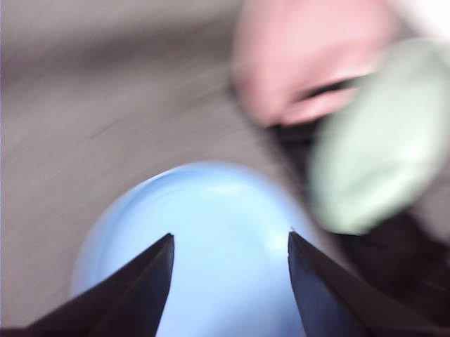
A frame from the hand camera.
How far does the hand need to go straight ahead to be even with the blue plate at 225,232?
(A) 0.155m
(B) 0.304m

(A) 0.155m

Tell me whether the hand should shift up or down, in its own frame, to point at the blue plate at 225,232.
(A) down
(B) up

(A) down

